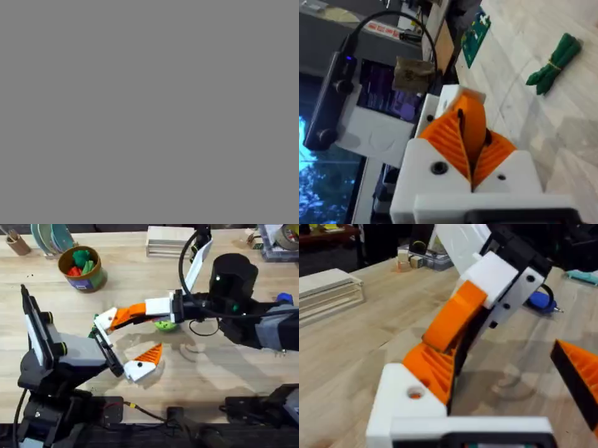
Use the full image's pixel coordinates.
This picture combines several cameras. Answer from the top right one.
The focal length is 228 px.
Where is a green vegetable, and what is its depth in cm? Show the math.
Location: (554, 62)
Endpoints: (536, 86), (575, 38)
Size in pixels = √((575 - 536)² + (86 - 38)²) = 62 px
True size ≈ 8.8 cm
Distance = focal length × true size / size in pixels = 228 × 8.8 / 62 = 32.4 cm
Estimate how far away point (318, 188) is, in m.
2.97
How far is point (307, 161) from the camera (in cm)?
299.1
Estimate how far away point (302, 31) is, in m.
2.41
